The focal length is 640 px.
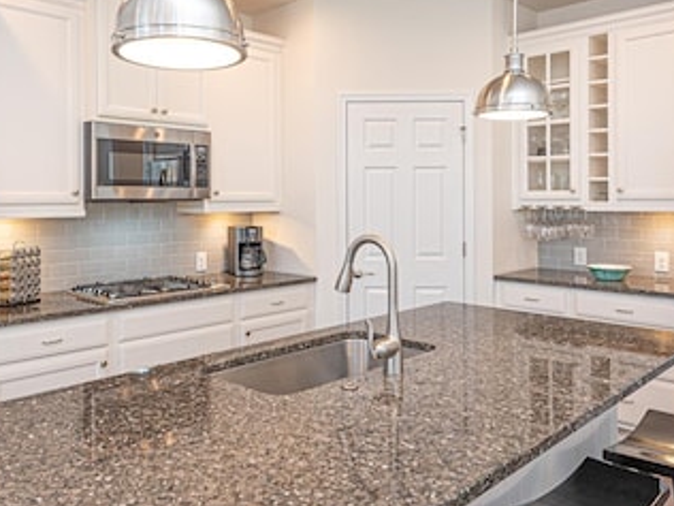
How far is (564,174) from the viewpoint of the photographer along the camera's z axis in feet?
13.4

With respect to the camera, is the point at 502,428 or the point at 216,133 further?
the point at 216,133

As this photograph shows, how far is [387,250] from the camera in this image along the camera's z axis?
1847 mm

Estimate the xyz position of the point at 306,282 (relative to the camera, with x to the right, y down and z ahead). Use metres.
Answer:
(-0.20, 0.17, 3.99)

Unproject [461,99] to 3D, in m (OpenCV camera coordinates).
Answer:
(0.77, -0.97, 3.95)

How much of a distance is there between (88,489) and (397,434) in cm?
61

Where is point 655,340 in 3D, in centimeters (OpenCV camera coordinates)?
(108, 29, 225)

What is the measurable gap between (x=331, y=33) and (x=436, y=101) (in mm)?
791

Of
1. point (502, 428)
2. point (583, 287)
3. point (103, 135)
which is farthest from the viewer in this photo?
point (583, 287)

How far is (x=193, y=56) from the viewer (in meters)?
1.55

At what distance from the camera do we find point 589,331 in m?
2.35

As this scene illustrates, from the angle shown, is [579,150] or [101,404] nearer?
[101,404]

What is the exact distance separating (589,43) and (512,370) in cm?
278

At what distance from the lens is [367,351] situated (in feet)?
7.39

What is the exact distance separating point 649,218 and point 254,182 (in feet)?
8.14

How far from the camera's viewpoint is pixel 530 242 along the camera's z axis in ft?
14.7

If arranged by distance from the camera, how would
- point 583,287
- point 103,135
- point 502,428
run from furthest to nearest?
point 583,287, point 103,135, point 502,428

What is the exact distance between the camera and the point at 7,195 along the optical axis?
2.87 metres

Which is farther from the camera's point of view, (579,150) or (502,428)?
(579,150)

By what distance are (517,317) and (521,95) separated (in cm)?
92

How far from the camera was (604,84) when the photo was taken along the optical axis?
3861mm

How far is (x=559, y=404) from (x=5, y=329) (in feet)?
7.31

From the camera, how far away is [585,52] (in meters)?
3.90
